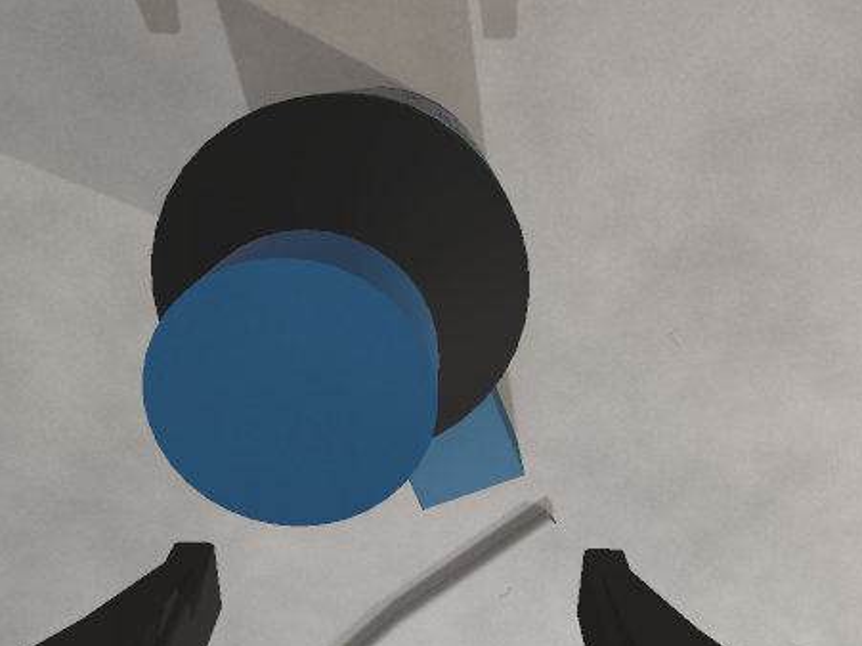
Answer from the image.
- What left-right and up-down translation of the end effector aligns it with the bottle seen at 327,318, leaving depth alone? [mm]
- 3mm left, 68mm up
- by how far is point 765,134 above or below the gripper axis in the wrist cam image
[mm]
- 67mm up
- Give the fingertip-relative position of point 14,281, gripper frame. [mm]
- 114mm left, 27mm up, 86mm forward
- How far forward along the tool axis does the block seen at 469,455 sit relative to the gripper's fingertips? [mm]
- 62mm
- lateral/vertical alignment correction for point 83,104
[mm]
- 87mm left, 75mm up
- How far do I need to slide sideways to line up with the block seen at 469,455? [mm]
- 15mm right
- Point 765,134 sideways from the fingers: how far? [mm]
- 95mm right
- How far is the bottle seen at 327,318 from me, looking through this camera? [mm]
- 69mm
